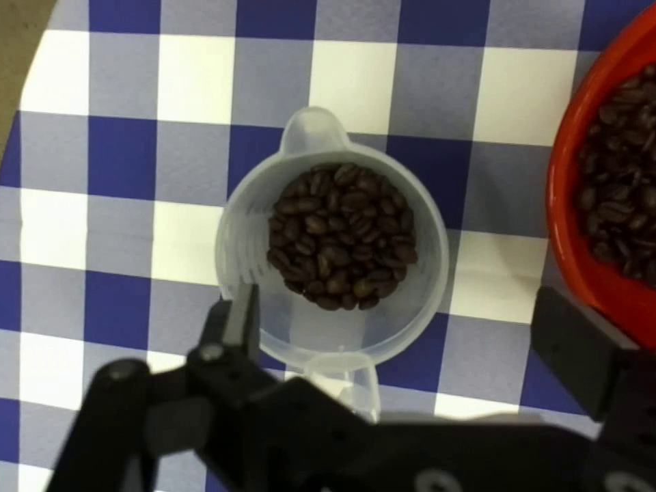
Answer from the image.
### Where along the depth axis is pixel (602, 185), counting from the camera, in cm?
~22.8 cm.

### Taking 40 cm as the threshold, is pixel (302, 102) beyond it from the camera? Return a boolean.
False

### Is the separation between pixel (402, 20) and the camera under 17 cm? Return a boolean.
False

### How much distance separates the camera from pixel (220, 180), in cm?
~26.3 cm.

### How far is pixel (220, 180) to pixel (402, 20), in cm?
~12.0 cm.

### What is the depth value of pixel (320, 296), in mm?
~237 mm.

